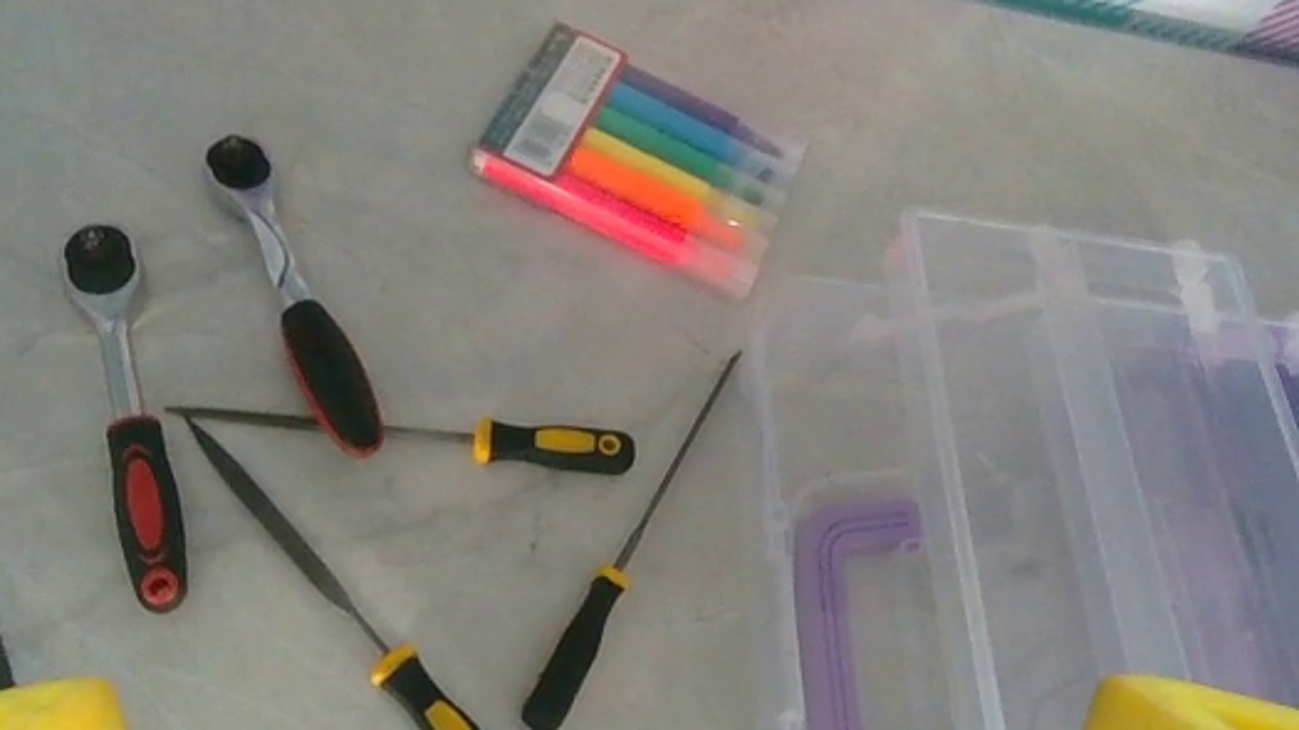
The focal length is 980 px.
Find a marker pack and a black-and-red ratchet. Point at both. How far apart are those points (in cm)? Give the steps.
Marker pack: pixel (614, 147), depth ≈ 43.5 cm
Black-and-red ratchet: pixel (97, 258), depth ≈ 35.4 cm
Difference across the image ≈ 20.0 cm
Depth difference = 43.5 - 35.4 = 8.1 cm
Straight-line distance = √(difference across the image² + depth difference²) = √(20.0² + 8.1²) = 21.6 cm
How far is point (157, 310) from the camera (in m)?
0.367
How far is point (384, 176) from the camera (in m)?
0.417
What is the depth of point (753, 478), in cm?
39.2
